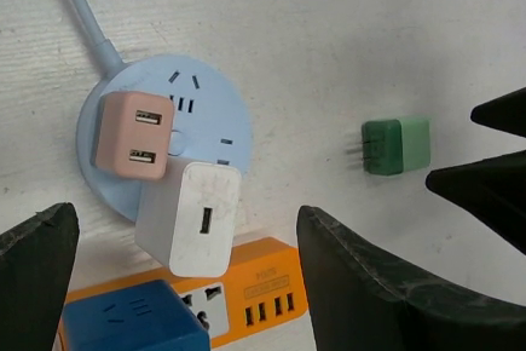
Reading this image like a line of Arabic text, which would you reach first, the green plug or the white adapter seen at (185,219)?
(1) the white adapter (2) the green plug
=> 2
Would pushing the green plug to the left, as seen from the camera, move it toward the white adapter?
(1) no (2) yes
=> 2
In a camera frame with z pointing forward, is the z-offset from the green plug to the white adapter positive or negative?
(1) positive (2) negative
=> 2
